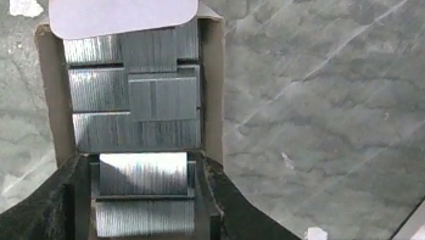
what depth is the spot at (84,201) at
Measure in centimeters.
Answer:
13 cm
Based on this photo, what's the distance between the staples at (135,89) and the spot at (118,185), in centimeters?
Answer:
3 cm
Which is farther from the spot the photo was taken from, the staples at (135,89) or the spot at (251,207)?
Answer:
the staples at (135,89)
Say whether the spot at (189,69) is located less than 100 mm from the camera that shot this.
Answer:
no
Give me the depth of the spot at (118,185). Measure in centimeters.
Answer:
15 cm
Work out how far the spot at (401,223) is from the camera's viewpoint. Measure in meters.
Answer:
0.17 m
